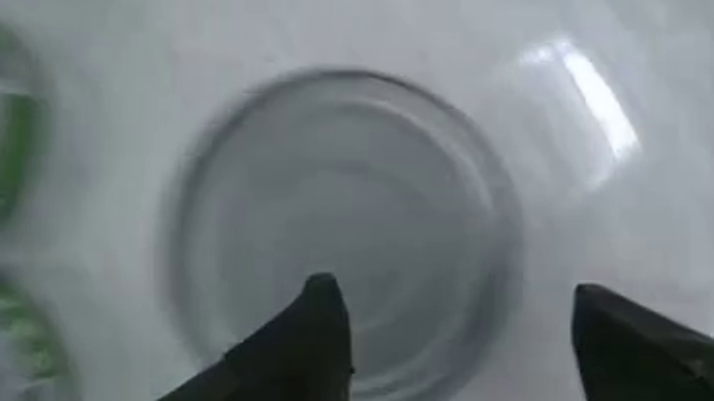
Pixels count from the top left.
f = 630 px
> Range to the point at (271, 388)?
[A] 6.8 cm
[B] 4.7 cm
A
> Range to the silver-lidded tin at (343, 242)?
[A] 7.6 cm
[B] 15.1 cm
B
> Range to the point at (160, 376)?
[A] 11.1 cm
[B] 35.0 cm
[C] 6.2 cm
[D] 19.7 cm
D
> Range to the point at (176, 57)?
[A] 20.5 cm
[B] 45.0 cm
A
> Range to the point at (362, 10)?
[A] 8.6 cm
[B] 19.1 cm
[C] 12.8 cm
B
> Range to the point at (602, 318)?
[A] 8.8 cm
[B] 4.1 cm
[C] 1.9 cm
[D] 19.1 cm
A
